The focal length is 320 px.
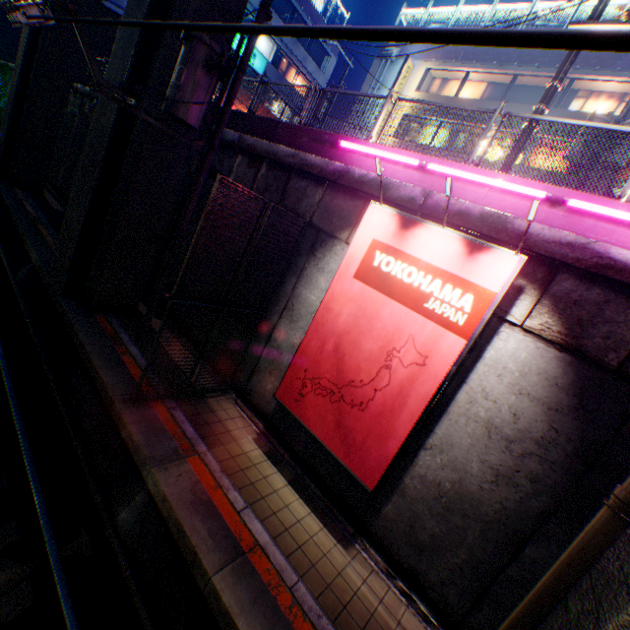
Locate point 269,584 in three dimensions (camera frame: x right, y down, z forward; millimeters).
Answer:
(-664, 3906, 4570)

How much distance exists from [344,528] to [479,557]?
93.0 inches

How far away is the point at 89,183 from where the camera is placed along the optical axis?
8555mm

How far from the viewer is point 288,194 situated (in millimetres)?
7891

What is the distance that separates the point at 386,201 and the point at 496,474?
201 inches

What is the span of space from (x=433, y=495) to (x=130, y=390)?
20.9 ft

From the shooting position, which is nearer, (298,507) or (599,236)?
(599,236)

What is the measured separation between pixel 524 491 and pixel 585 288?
10.1 ft

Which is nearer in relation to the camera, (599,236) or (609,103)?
(599,236)

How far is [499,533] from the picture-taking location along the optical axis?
188 inches

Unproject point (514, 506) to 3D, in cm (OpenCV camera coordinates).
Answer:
(297, 286, 470)

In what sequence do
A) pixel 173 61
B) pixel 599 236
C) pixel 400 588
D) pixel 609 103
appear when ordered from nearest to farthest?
pixel 599 236 → pixel 400 588 → pixel 173 61 → pixel 609 103

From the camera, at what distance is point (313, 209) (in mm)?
7387

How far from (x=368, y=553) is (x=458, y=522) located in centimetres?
181

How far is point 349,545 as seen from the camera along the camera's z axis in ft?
19.0

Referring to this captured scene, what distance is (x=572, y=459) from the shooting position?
437 centimetres

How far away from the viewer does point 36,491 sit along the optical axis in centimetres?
507

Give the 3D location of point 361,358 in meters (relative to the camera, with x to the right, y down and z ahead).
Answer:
(0.83, 0.78, 5.62)

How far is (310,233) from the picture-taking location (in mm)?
7430

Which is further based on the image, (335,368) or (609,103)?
(609,103)

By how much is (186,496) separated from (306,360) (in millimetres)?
3070

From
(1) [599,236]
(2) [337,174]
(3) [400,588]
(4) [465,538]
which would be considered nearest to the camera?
(1) [599,236]

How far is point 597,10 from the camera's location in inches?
225
